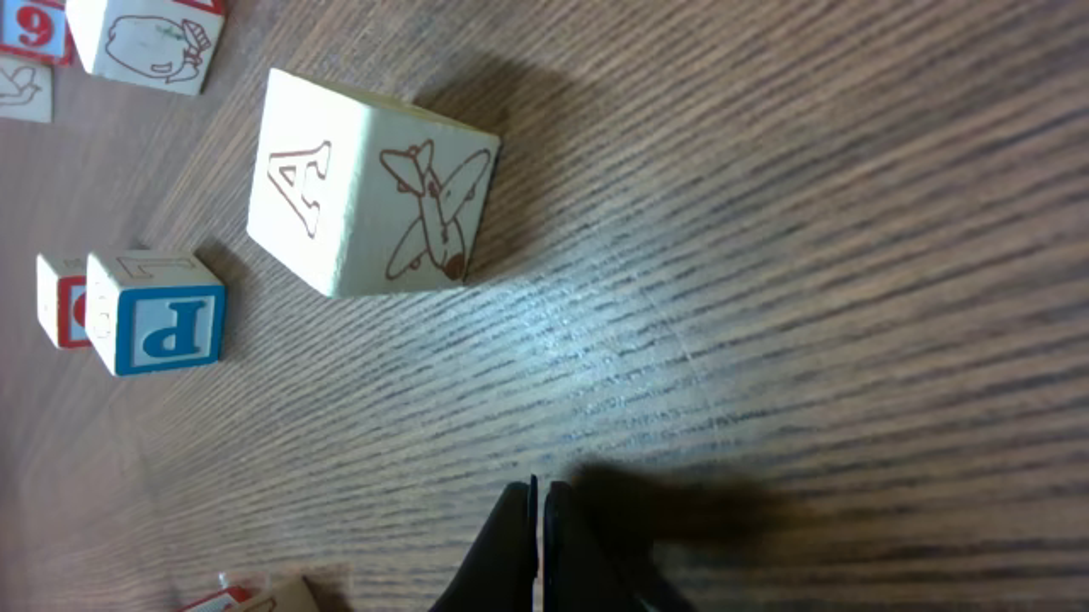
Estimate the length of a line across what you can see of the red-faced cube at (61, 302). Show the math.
Physical size ≈ 3.3 cm
Edges: (59, 259), (64, 347)
Apparent size = √((64 − 59)² + (347 − 259)²) = 88 px
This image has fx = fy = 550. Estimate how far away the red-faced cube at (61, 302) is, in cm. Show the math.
Distance = focal length × physical size / apparent size = 550 × 3.3 / 88 = 20.6 cm
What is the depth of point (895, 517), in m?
0.066
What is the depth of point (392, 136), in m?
0.081
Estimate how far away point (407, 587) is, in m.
0.128
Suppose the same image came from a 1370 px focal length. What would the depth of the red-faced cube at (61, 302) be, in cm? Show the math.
Distance = focal length × physical size / apparent size = 1370 × 3.3 / 88 = 51.4 cm
